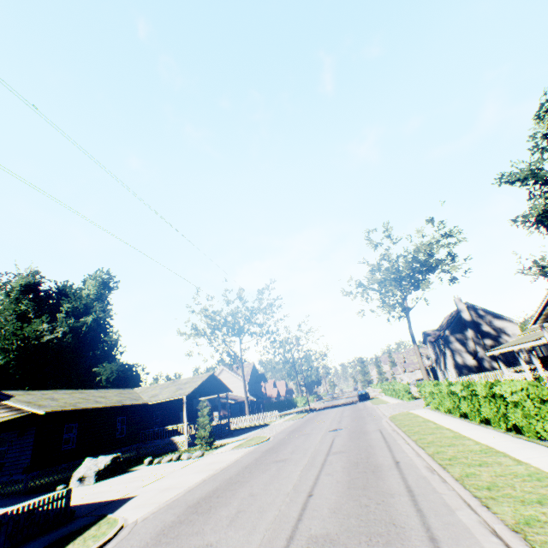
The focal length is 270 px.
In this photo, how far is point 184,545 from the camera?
20.8 feet

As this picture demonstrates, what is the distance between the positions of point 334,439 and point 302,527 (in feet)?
35.6

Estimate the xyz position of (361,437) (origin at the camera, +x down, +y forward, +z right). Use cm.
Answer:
(890, 1487, 476)

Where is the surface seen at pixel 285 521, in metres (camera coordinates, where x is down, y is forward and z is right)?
(5.90, 6.52, 0.28)

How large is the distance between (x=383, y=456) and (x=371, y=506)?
183 inches

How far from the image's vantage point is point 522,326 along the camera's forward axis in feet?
221

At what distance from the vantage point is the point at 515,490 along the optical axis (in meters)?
5.76

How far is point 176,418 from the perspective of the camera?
3228cm

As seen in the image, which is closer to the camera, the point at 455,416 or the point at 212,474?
the point at 212,474

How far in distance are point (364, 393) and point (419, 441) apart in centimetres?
3611

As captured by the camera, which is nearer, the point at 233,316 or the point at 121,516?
the point at 121,516

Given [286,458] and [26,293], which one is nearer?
[286,458]

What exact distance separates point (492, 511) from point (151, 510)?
9.79 m

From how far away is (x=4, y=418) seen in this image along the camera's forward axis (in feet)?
59.4

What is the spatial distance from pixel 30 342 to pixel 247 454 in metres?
31.9

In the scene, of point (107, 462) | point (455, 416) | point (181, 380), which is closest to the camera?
point (455, 416)

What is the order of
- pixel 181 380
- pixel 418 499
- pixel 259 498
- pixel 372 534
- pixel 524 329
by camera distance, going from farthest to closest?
pixel 524 329 > pixel 181 380 > pixel 259 498 > pixel 418 499 > pixel 372 534

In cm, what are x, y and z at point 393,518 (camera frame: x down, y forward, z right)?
(516, 578, 252)

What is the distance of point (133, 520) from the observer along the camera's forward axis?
858 centimetres

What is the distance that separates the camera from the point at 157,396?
28.0 metres

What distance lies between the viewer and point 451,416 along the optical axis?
51.2ft

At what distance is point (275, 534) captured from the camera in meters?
6.00

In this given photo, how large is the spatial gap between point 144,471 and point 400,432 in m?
15.5
